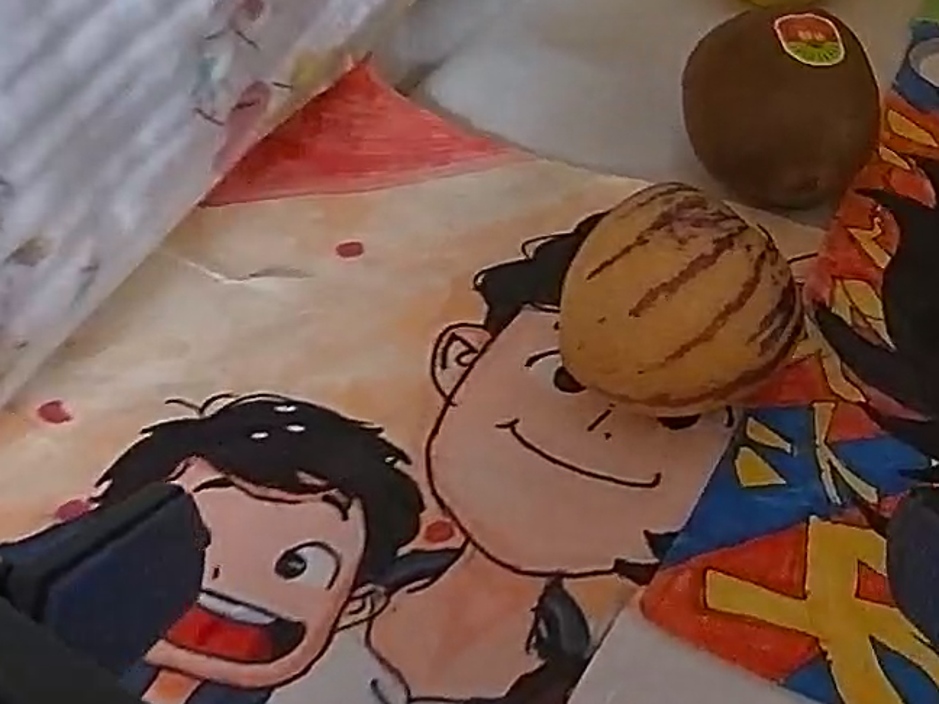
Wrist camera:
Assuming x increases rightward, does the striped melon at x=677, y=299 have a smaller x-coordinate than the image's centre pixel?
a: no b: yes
a
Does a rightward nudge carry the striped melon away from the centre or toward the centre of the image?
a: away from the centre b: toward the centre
a
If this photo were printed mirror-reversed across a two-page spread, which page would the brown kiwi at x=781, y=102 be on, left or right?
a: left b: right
a
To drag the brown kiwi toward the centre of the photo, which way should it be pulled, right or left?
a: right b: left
b
